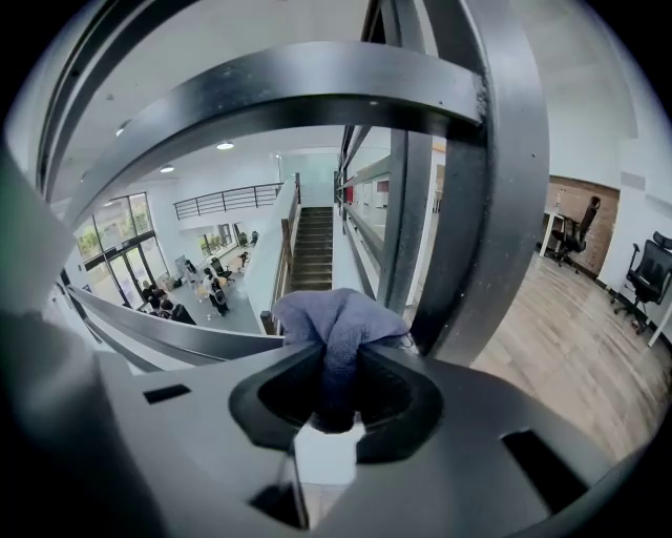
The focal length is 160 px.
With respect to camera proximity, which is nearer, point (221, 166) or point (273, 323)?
point (273, 323)

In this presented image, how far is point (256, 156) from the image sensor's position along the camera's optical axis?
4.975 metres

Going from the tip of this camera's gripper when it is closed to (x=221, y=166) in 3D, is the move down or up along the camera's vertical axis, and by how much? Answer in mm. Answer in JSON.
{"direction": "up", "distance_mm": 3948}

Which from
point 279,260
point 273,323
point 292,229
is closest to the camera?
point 273,323

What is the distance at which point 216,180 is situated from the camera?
5.211 m

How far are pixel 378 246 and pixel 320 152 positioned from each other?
7688 millimetres

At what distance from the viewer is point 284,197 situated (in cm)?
419.6

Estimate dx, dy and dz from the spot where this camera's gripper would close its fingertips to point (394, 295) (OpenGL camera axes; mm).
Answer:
(106, -5, -161)

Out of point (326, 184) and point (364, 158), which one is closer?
point (364, 158)

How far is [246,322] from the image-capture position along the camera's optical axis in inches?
167.71

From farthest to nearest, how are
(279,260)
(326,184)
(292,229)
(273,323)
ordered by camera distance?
1. (326,184)
2. (292,229)
3. (279,260)
4. (273,323)

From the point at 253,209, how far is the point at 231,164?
209.5cm

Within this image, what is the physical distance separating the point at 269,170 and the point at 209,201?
3.049m

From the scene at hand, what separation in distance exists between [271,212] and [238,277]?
417.8 cm

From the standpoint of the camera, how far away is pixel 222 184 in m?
5.321

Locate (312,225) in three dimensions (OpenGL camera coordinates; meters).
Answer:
(-0.880, 1.277, -5.259)

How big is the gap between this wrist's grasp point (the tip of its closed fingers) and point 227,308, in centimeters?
594.4

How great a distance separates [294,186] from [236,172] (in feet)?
8.905

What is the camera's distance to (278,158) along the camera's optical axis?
5.991 meters

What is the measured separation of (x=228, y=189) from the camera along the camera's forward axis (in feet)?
17.916

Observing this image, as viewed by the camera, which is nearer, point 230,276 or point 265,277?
point 265,277

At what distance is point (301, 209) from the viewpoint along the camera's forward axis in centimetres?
567.2

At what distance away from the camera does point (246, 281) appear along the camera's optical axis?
7.757ft

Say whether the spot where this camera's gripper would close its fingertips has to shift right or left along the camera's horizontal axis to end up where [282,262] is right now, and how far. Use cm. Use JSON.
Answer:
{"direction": "left", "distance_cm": 143.6}

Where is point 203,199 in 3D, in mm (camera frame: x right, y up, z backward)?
(-5925, 2797, -5415)

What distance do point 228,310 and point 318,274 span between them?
3.400 m

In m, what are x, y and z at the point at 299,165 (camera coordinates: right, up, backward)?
(-1.755, 4.444, -6.454)
